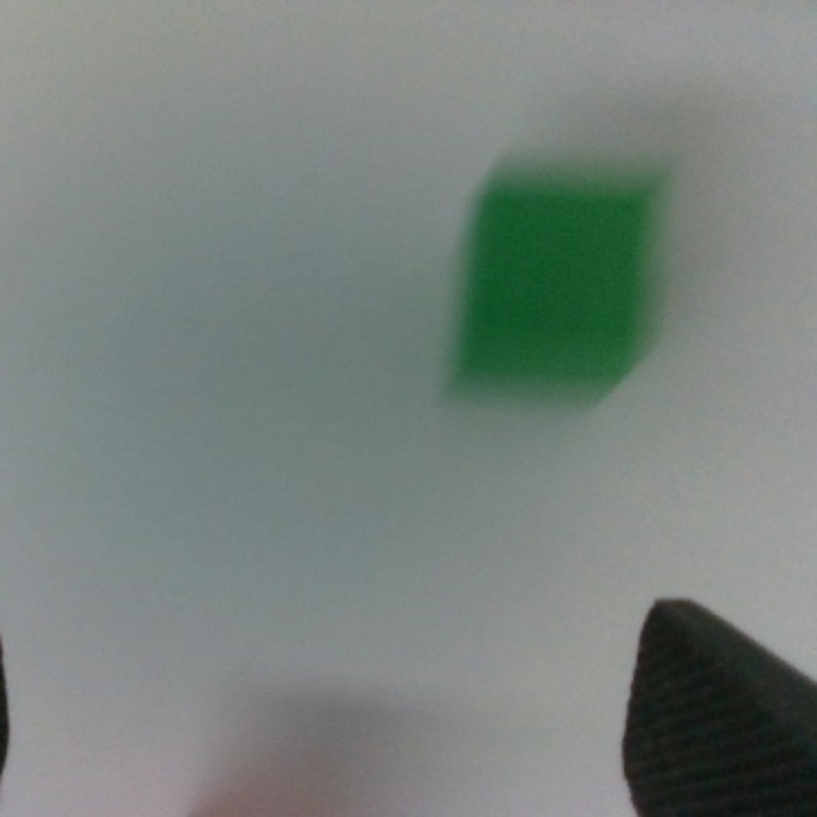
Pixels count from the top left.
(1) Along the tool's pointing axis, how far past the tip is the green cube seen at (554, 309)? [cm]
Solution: 17.9 centimetres
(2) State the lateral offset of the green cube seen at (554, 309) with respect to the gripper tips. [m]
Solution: Right: 0.075 metres
